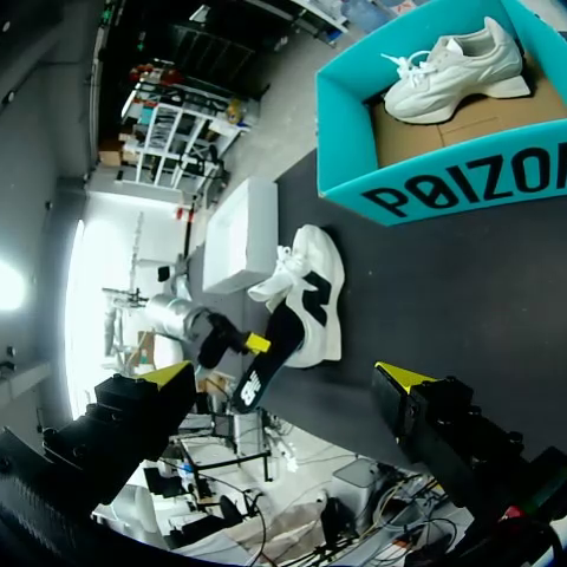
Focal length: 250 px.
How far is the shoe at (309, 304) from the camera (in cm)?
50.2
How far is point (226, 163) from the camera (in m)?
3.70
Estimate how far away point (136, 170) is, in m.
4.12
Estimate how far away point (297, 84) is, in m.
2.20
